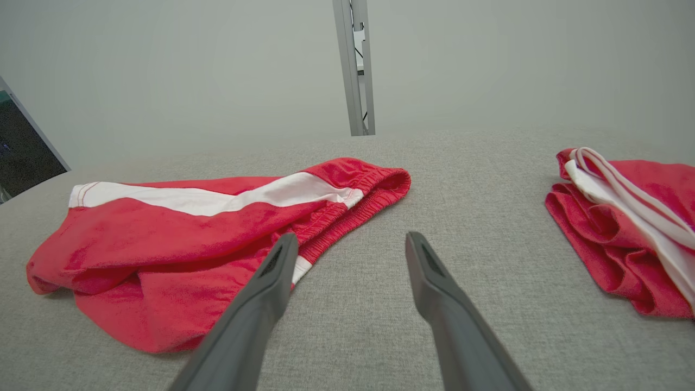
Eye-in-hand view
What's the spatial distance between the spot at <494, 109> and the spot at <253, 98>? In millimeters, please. approx. 575 mm
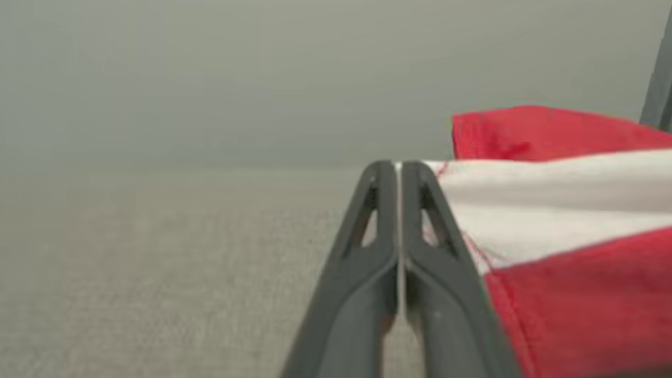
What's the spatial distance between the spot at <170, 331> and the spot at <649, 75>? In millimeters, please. approx. 497 mm
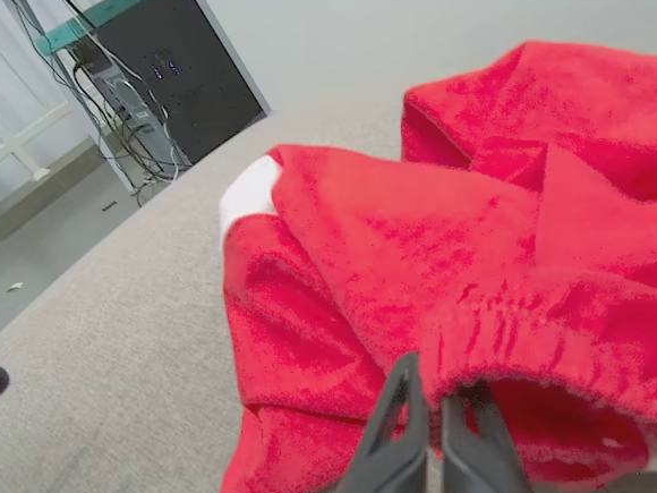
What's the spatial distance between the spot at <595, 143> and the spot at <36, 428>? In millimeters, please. approx. 323 mm
